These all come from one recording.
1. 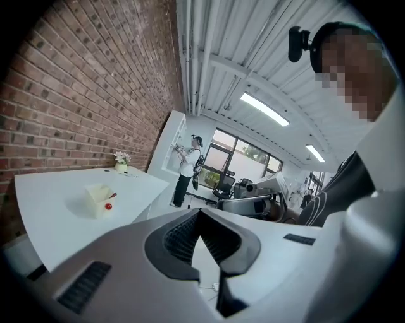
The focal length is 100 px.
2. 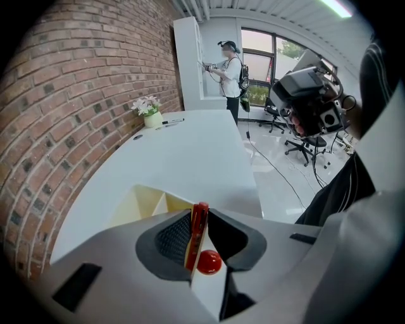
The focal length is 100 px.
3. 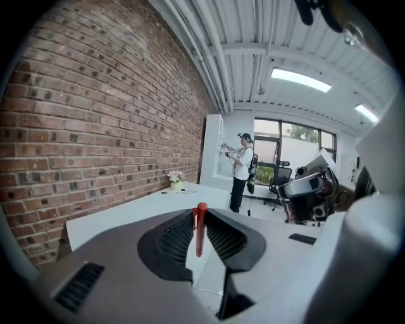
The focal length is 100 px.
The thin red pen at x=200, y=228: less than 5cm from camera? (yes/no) no
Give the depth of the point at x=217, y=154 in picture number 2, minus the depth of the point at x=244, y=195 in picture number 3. -226cm
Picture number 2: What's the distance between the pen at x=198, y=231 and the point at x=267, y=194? approx. 108cm
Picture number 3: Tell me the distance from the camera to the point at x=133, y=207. approx. 51cm
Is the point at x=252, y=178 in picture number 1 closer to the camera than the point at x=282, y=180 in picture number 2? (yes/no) no
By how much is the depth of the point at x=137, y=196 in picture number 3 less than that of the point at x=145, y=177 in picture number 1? 34cm
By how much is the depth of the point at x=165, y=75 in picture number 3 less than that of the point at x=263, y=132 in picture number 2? 116cm
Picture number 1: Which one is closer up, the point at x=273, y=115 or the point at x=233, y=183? the point at x=273, y=115
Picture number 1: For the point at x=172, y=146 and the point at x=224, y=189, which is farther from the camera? the point at x=224, y=189
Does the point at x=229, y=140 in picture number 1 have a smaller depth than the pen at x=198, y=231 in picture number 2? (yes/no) no
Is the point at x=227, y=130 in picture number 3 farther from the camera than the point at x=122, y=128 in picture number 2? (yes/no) yes
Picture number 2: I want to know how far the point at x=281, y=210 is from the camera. approx. 72cm
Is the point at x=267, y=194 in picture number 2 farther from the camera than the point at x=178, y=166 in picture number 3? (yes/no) no
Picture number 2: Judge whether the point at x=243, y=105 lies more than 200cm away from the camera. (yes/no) no
